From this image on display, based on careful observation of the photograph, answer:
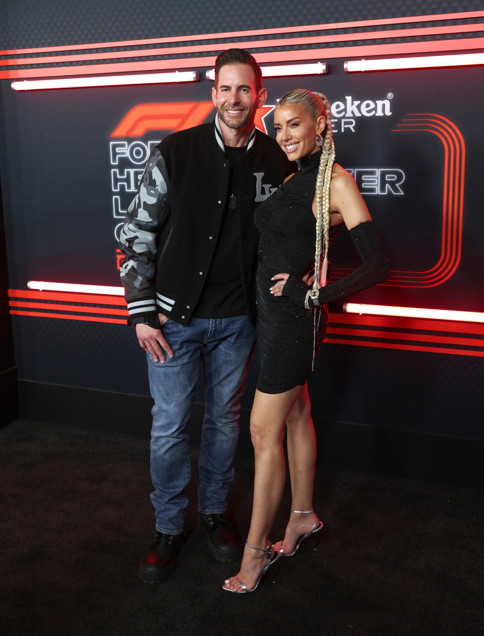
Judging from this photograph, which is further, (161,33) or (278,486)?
(161,33)

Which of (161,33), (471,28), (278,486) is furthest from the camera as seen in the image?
(161,33)

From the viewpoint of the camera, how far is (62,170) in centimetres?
328

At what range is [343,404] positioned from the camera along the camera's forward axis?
296cm

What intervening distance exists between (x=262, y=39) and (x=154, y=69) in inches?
22.6

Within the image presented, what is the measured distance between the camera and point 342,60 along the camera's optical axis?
8.73 feet

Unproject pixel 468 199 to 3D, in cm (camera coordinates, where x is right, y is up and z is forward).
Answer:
(97, 51, 259)

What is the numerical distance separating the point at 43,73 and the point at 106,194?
2.33ft

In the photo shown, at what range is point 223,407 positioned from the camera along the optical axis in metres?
2.26

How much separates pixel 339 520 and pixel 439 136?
168cm

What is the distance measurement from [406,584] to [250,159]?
62.1 inches

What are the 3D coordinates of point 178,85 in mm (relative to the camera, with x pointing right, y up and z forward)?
(-313, 1143, 2965)

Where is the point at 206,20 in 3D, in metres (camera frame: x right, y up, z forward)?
(-0.16, 1.40, 2.84)

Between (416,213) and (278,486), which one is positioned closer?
(278,486)

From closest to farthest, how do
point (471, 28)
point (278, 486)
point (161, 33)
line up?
point (278, 486) → point (471, 28) → point (161, 33)

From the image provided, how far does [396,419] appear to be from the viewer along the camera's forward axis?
9.46 ft

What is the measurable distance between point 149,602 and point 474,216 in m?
2.00

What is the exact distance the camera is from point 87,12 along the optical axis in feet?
10.0

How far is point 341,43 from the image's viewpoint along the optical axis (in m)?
2.64

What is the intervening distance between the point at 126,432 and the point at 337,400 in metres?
1.21

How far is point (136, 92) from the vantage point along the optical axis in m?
3.05

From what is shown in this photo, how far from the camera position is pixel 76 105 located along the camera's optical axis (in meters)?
3.18
